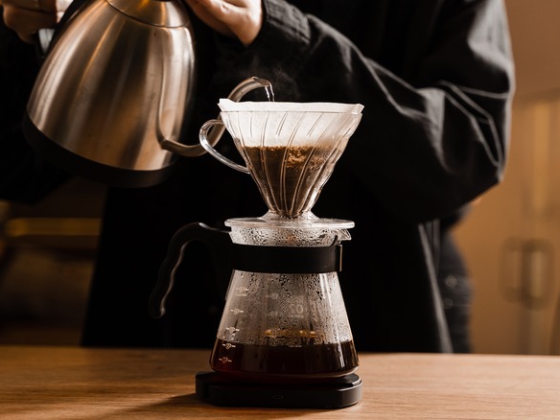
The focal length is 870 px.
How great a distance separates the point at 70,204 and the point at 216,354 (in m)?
3.13

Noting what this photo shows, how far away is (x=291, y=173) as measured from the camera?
0.80m

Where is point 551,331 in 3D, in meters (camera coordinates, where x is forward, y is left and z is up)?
(3.37, -1.06, -0.47)

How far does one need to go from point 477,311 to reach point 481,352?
19 cm

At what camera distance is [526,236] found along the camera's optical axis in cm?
347

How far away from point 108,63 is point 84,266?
2.80 meters

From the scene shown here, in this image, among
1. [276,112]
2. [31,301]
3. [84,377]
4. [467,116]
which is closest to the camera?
[276,112]

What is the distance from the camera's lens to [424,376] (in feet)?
3.07

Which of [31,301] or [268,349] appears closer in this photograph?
[268,349]

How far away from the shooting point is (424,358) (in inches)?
40.9

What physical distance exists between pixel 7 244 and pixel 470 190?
9.99 feet

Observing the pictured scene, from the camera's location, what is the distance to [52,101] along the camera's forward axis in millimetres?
886

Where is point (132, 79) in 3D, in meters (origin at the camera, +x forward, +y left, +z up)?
(0.87, 0.15, 0.13)

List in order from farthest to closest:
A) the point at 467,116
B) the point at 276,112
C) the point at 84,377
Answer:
the point at 467,116 → the point at 84,377 → the point at 276,112

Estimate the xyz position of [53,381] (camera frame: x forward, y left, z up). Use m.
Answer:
(0.90, 0.23, -0.18)

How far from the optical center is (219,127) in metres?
0.87

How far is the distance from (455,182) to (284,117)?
37 cm

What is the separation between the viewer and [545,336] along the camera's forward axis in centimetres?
340

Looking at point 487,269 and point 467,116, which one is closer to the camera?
point 467,116

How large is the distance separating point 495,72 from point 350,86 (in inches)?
10.4

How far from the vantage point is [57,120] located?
0.88m

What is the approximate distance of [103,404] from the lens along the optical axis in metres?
0.81

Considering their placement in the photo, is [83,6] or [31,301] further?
[31,301]
